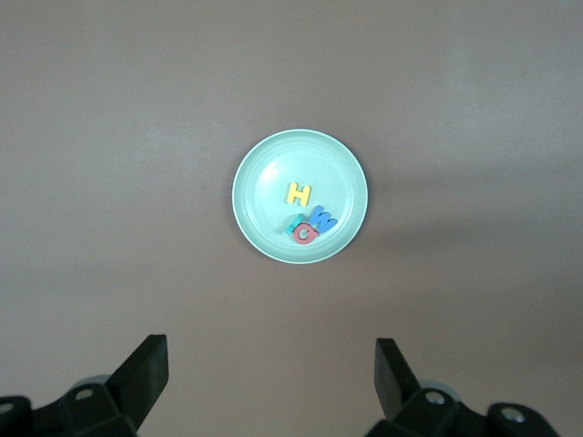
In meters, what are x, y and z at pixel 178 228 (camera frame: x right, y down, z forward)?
(-0.182, 0.009, 0.554)

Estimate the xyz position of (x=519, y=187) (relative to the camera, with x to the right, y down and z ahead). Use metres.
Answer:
(0.350, -0.055, 0.544)

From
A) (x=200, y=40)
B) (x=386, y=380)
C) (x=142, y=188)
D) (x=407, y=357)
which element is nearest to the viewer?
(x=386, y=380)

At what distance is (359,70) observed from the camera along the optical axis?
0.517 meters

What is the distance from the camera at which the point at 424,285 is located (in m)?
0.569

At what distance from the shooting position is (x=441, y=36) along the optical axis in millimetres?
509

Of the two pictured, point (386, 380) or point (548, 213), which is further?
point (548, 213)

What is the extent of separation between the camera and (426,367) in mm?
593

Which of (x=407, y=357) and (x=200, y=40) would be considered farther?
(x=407, y=357)

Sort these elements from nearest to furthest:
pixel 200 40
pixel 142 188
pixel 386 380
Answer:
pixel 386 380 < pixel 200 40 < pixel 142 188

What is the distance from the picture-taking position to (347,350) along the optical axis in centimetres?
58.7

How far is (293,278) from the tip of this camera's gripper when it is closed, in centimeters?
40.4

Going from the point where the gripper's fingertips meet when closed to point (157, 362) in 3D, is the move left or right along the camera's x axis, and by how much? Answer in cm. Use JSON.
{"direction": "left", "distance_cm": 4.5}

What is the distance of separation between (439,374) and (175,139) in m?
0.577

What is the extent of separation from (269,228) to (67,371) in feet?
1.396

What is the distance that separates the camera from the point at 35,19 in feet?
1.663

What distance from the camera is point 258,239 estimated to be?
1.779ft

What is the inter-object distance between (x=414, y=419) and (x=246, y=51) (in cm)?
52.6

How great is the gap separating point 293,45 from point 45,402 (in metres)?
0.716

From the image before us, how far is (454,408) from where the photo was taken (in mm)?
101

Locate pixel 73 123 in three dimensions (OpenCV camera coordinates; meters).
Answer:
(-0.334, -0.150, 0.529)

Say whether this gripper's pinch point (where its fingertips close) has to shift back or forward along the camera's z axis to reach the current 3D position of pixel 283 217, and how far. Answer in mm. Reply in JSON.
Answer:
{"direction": "forward", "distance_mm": 383}

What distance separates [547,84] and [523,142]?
0.089 meters

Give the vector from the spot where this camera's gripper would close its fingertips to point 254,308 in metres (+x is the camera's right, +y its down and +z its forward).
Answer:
(-0.054, 0.078, 0.411)

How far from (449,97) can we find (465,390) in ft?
1.586

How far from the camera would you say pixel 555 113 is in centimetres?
52.6
